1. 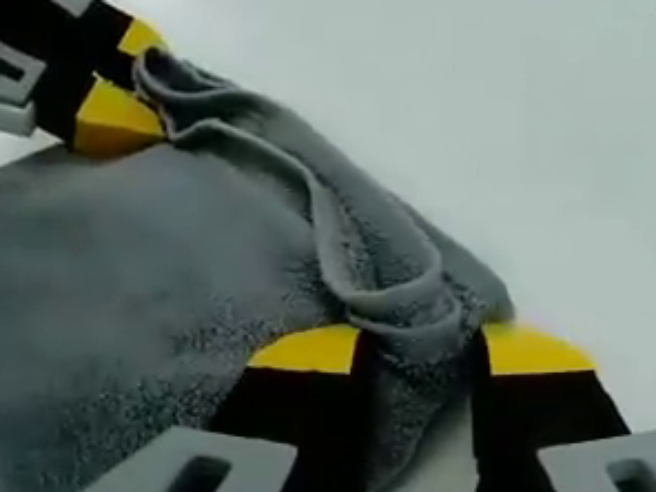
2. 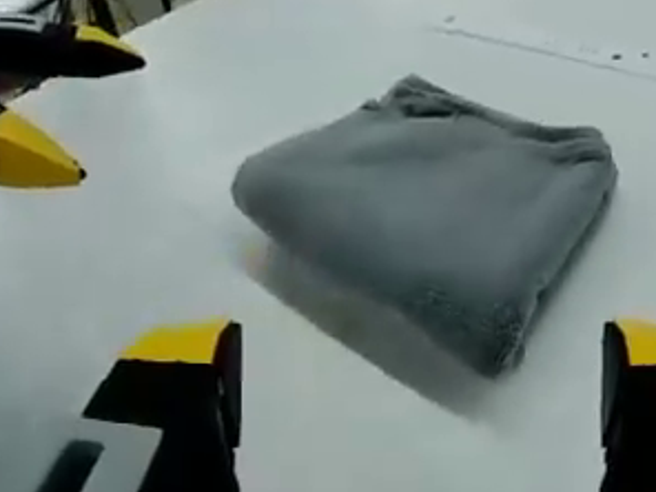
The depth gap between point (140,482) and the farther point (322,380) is 6.8 in.
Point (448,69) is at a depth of 16.2 in.
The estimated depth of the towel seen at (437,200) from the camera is 9.6 in.
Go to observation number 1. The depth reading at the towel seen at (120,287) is 5.5 in.
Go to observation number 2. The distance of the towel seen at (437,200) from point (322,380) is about 4.4 in.
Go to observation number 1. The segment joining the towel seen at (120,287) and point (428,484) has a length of 4.2 in.
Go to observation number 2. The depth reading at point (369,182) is 10.3 in.
